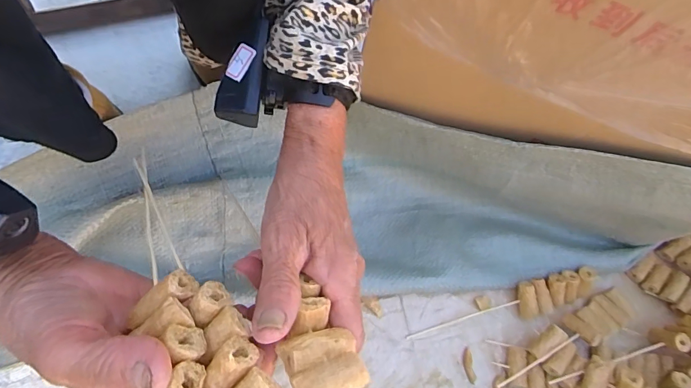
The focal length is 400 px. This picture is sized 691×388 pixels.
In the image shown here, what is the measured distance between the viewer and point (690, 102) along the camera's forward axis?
0.26m

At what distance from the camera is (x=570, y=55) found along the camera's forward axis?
25.5 cm

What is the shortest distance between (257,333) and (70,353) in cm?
7.9

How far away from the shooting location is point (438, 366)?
0.42 meters

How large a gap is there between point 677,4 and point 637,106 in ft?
0.28

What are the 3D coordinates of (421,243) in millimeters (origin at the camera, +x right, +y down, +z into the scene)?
(86, 56, 454)

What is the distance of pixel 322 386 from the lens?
189 mm

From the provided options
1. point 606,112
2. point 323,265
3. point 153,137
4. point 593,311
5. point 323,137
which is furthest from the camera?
point 593,311

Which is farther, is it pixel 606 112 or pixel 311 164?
pixel 606 112

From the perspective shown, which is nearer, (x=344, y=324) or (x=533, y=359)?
(x=344, y=324)

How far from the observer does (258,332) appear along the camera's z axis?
19.2 cm

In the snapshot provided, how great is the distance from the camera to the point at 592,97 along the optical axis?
27.9cm

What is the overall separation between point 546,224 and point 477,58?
0.27 m

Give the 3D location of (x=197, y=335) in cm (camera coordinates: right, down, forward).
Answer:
(-7.1, 6.8, 19.1)

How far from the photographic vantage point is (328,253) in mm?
224

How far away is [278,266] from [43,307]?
110 millimetres

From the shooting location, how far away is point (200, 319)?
201mm

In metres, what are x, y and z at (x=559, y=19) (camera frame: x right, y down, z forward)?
(0.128, -0.104, 0.238)

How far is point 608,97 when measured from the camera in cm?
27.4

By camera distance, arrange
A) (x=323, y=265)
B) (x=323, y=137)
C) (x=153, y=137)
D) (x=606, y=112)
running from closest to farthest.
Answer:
1. (x=323, y=265)
2. (x=323, y=137)
3. (x=606, y=112)
4. (x=153, y=137)

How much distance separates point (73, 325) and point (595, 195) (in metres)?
0.41

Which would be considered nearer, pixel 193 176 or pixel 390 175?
pixel 193 176

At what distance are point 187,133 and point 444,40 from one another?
267 mm
